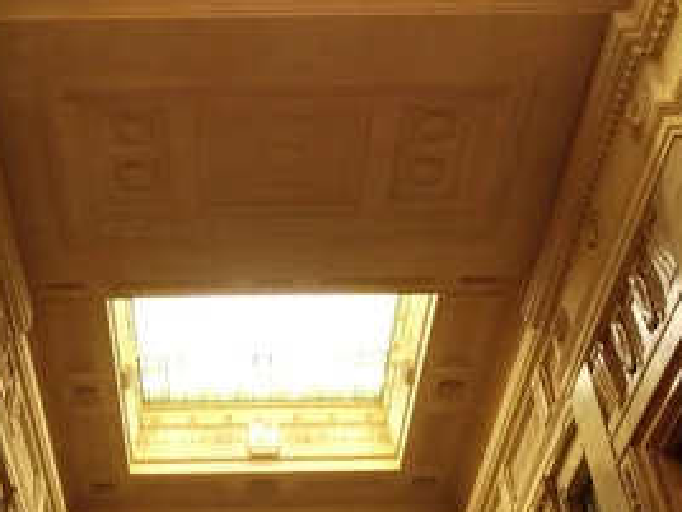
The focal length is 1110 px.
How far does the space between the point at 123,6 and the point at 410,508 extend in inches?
359

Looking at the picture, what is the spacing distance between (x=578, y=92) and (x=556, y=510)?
4.03 m

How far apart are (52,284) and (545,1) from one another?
17.7ft

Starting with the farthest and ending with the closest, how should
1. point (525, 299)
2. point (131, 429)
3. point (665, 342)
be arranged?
point (131, 429)
point (525, 299)
point (665, 342)

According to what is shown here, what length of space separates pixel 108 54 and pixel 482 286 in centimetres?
467

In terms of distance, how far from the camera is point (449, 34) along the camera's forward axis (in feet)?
29.7

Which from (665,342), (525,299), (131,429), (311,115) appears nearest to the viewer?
(665,342)

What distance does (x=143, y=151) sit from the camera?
32.0 feet

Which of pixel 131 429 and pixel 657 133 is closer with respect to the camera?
pixel 657 133

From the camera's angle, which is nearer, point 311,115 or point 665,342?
point 665,342

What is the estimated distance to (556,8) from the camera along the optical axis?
8861 mm

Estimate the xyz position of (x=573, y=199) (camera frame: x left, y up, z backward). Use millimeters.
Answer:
(-2009, 485, -10015)

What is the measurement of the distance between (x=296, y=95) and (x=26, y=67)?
7.37 ft

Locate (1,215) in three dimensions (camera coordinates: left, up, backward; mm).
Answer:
(3028, 367, -9703)

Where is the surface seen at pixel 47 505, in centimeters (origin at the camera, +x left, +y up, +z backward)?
(351, -298, -1298)

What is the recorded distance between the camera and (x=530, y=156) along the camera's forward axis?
1020cm

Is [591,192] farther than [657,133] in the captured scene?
Yes

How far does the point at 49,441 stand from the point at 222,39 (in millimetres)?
6070

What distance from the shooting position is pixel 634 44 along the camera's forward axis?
8628 mm

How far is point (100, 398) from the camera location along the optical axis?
42.7 feet

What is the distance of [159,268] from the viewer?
1099 centimetres

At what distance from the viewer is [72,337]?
1207 cm

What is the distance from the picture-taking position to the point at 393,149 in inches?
394
